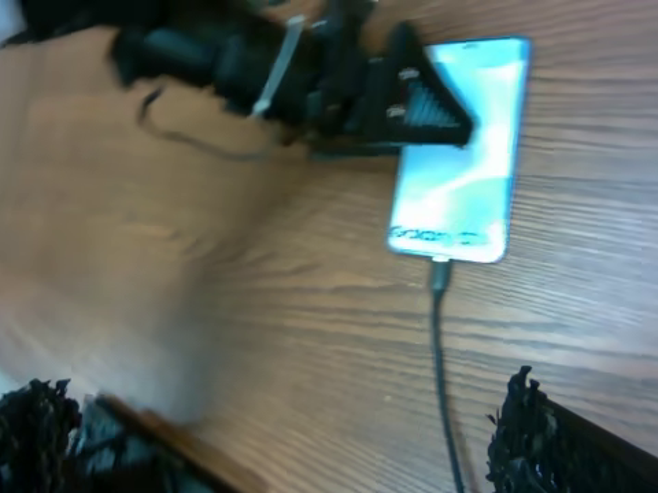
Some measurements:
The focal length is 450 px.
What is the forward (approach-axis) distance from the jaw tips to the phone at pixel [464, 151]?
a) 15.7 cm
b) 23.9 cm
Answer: b)
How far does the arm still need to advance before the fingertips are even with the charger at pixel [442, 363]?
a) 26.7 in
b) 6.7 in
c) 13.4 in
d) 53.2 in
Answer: b)
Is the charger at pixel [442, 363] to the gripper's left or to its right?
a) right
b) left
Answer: a)
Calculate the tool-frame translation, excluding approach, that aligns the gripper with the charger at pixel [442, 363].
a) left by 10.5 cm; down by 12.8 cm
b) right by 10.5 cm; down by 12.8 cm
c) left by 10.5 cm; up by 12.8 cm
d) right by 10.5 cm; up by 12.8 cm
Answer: b)
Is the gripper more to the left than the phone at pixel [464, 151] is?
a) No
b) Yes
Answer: b)
